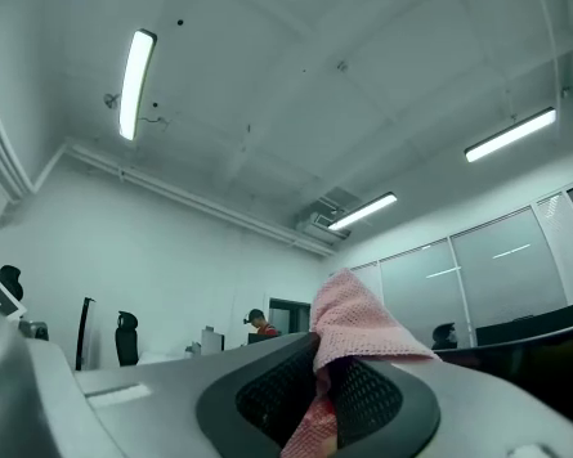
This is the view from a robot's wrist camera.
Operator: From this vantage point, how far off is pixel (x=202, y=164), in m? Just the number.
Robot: 3.01
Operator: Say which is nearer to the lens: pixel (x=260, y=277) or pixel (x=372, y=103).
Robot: pixel (x=372, y=103)
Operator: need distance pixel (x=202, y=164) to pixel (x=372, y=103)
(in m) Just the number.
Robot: 2.60
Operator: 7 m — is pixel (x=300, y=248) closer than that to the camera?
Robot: Yes
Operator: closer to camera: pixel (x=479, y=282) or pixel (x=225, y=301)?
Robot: pixel (x=479, y=282)
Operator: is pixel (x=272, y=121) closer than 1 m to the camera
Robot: No
